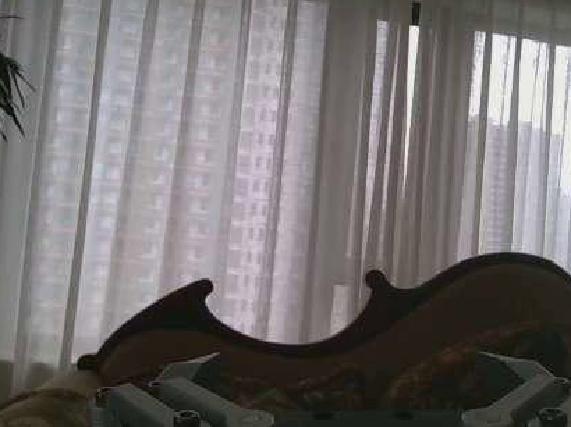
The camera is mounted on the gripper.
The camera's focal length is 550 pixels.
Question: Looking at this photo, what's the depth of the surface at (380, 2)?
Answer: 2.413 meters from the camera.

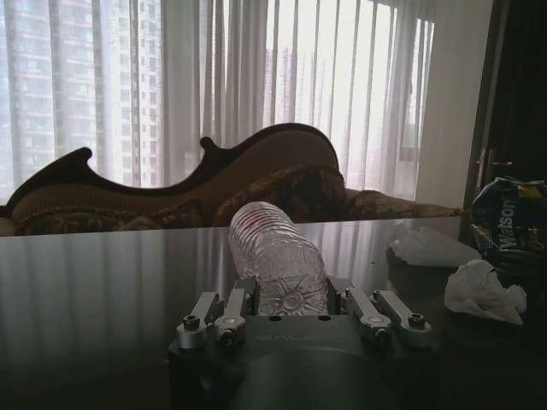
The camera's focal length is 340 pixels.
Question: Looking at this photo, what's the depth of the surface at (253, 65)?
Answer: 2.276 meters from the camera.

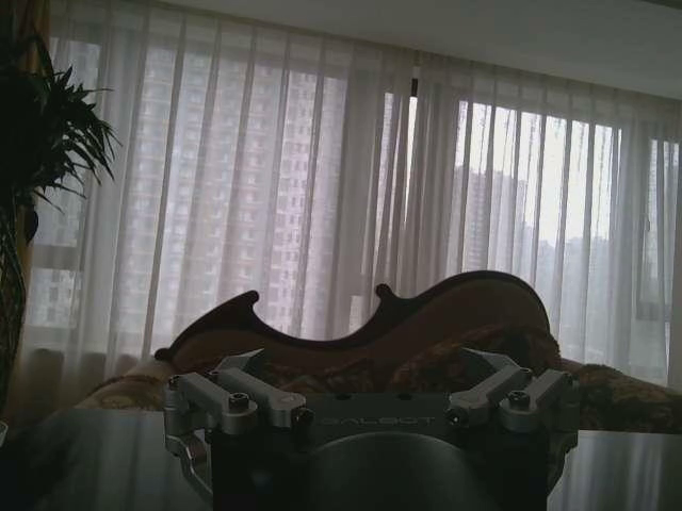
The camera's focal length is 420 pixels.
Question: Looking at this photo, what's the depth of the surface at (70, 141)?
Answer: 1.624 meters from the camera.

